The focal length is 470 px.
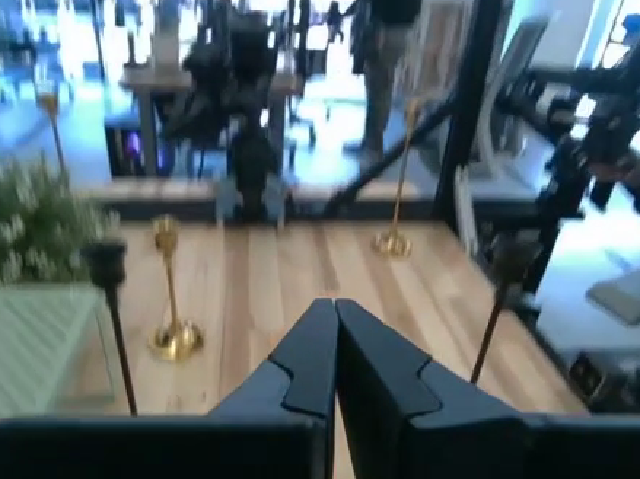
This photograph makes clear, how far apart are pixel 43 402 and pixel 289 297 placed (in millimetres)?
400

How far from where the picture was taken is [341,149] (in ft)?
11.719

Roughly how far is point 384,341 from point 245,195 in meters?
0.796

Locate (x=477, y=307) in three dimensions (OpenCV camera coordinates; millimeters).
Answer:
(229, 100, 702)

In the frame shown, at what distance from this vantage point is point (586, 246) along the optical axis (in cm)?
271.6

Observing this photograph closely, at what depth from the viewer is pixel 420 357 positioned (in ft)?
0.250

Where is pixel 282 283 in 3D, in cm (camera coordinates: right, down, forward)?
(-5.9, 6.7, 72.5)

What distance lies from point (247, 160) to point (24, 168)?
37.7 cm

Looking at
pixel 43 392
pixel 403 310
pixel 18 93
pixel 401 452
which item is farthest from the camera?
pixel 18 93

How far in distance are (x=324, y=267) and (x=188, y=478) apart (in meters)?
0.736

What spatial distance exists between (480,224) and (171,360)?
2.163 ft

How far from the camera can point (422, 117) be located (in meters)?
0.832

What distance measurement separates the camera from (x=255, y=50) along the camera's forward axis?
66.7 cm

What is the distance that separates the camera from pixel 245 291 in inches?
27.51

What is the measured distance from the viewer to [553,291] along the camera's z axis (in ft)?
7.474

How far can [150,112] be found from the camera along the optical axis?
7.197 ft

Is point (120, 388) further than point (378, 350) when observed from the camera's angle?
Yes

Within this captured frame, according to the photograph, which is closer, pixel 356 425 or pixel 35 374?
pixel 356 425

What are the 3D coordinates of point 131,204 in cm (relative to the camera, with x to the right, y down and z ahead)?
(-36.3, -6.7, 89.1)

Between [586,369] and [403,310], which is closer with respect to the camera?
[586,369]

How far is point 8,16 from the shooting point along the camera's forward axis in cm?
354.8

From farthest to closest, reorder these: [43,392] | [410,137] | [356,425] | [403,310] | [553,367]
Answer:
[410,137], [403,310], [553,367], [43,392], [356,425]

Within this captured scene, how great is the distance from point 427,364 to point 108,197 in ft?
3.153
